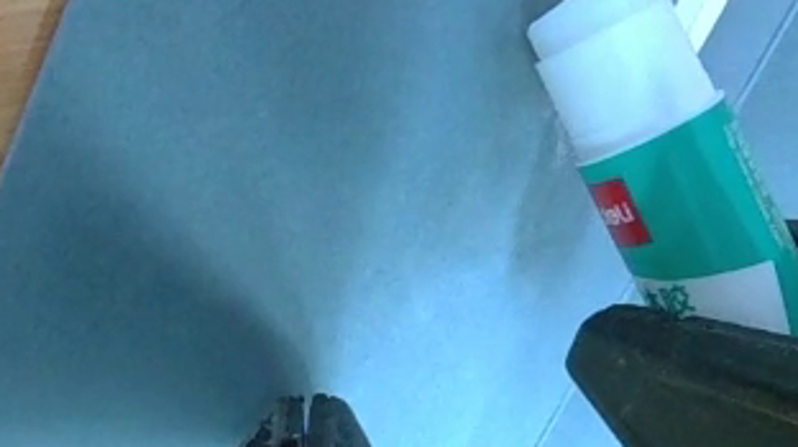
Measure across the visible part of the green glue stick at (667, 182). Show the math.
True span ≈ 1.8 cm
Opposite edges: (601, 214), (742, 147)
Span in the image = √((742 - 601)² + (214 - 147)²) = 156 px
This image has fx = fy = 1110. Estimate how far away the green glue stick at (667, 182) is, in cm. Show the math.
Depth = focal length × true span / span in the image = 1110 × 1.8 / 156 = 12.8 cm
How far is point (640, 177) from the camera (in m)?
0.131
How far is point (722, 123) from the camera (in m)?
0.130
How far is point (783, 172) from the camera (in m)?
0.182
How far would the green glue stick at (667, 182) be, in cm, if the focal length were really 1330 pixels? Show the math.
Depth = focal length × true span / span in the image = 1330 × 1.8 / 156 = 15.3 cm
